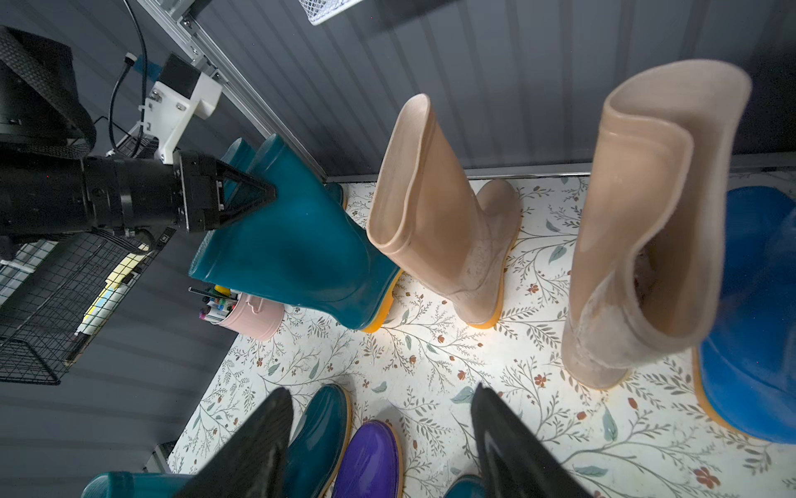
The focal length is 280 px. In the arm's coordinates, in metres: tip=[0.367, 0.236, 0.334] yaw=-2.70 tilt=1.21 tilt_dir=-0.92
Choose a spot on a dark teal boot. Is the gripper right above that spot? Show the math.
Dark teal boot: pixel (297, 254)
Spot straight below the gripper: (522, 466)
Offset right in the picture: about -0.187 m
Offset up in the picture: about 0.196 m
Picture right, in the arm's axes = (cos(yaw), sin(yaw)) = (cos(-2.70), sin(-2.70)) = (-0.904, -0.427)
Picture up, in the arm's axes = (-sin(yaw), cos(yaw)) = (0.427, -0.904)
Move = offset right * picture right + offset up * picture up = -0.187 * (-0.904, -0.427) + 0.196 * (0.427, -0.904) = (0.253, -0.097) m
New position = tip + move = (0.367, 0.236) + (0.253, -0.097) = (0.620, 0.139) m
Distance to move = sqrt(0.253^2 + (-0.097)^2) = 0.271 m
Lined up (within 0.02 m)? 0.271 >= 0.02, so no
